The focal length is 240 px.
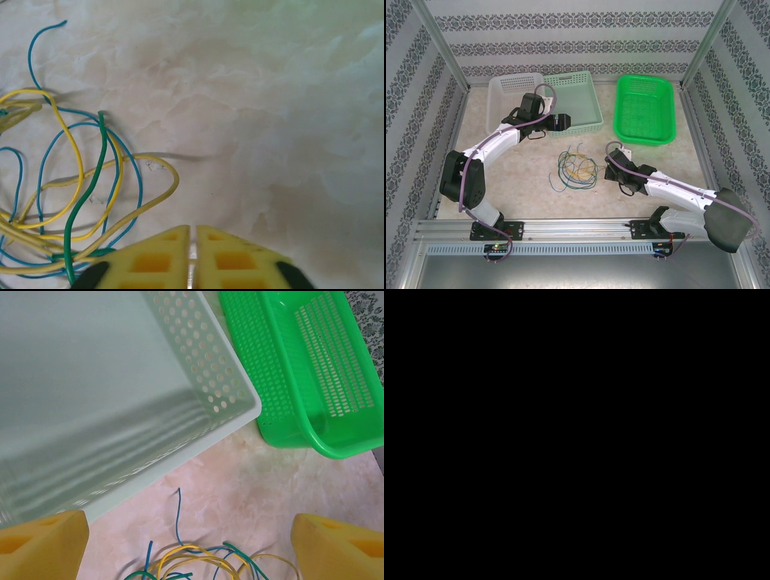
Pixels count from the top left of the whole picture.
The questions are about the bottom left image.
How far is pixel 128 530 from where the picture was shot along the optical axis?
234 millimetres

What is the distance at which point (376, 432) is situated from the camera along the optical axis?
393 millimetres

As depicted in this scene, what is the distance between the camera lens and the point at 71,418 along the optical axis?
234 mm

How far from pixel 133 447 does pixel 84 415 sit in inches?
2.36

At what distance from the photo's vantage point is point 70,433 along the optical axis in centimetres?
22.9

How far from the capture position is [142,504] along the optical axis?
0.249m

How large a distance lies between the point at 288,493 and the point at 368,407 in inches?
8.83

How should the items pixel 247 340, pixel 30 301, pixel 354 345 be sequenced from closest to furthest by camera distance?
pixel 30 301
pixel 247 340
pixel 354 345

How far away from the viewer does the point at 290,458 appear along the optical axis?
1.276 feet

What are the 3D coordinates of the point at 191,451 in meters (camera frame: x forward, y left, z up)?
(0.198, -0.003, -0.012)

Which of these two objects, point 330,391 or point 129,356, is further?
point 330,391

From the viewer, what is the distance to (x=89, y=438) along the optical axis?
23.7 cm

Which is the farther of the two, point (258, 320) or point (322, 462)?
point (322, 462)

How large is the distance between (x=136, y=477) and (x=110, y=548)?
100mm

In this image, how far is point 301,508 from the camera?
0.370 meters

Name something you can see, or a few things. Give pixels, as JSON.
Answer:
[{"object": "cables", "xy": [198, 556]}]

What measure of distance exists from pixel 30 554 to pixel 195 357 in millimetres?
271

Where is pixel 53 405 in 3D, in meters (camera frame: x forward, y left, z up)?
(0.229, 0.131, 0.032)
